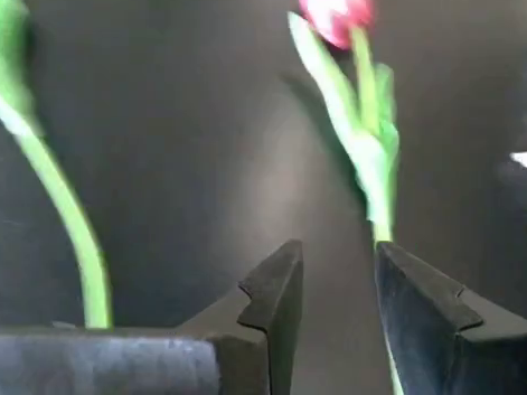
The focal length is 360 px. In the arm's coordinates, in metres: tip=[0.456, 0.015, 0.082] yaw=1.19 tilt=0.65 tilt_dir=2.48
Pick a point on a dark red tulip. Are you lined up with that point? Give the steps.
Dark red tulip: pixel (336, 10)
Spot straight below the gripper: (296, 276)
Offset right in the picture ≈ 0.017 m
Offset up in the picture ≈ 0.146 m
Picture right, in the arm's axes = (cos(yaw), sin(yaw)) = (cos(1.19), sin(1.19)) = (0.372, 0.928)
Picture up, in the arm's axes = (-sin(yaw), cos(yaw)) = (-0.928, 0.372)
Move = offset right × picture right + offset up × picture up = 0.017 × (0.372, 0.928) + 0.146 × (-0.928, 0.372) = (-0.129, 0.070) m
Target = tip + move = (0.456, 0.015) + (-0.129, 0.070) = (0.327, 0.085) m
Distance to move = √((-0.129)² + 0.070²) = 0.147 m
Lined up (within 0.02 m)? 0.147 ≥ 0.02, so no
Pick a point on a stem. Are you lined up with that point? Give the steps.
Stem: pixel (37, 152)
Spot straight below the gripper: (296, 276)
Offset right in the picture ≈ -0.131 m
Offset up in the picture ≈ 0.058 m
Picture right, in the arm's axes = (cos(yaw), sin(yaw)) = (cos(1.19), sin(1.19)) = (0.372, 0.928)
Picture up, in the arm's axes = (-sin(yaw), cos(yaw)) = (-0.928, 0.372)
Move = offset right × picture right + offset up × picture up = -0.131 × (0.372, 0.928) + 0.058 × (-0.928, 0.372) = (-0.103, -0.100) m
Target = tip + move = (0.456, 0.015) + (-0.103, -0.100) = (0.353, -0.085) m
Distance to move = √((-0.103)² + (-0.100)²) = 0.144 m
Lined up (within 0.02 m)? 0.144 ≥ 0.02, so no
